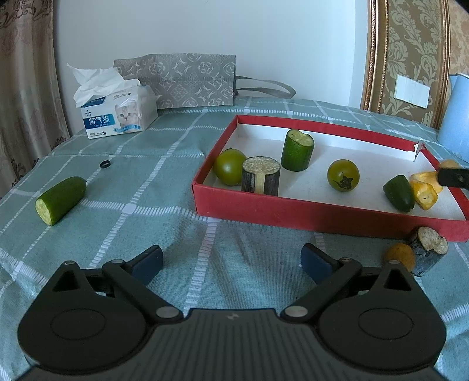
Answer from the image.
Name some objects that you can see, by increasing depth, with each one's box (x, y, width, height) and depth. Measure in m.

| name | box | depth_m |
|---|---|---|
| yellow fruit piece | [384, 243, 32, 29] | 0.125 |
| green cucumber piece | [35, 176, 51, 50] | 0.167 |
| red cardboard box lid | [192, 115, 277, 126] | 0.176 |
| green cucumber piece | [383, 175, 32, 38] | 0.185 |
| green tomato | [327, 159, 33, 33] | 0.197 |
| green tomato | [213, 148, 34, 38] | 0.207 |
| green cucumber piece | [281, 129, 34, 43] | 0.227 |
| white tissue pack | [70, 67, 89, 72] | 0.326 |
| gray patterned paper bag | [114, 53, 121, 55] | 0.429 |

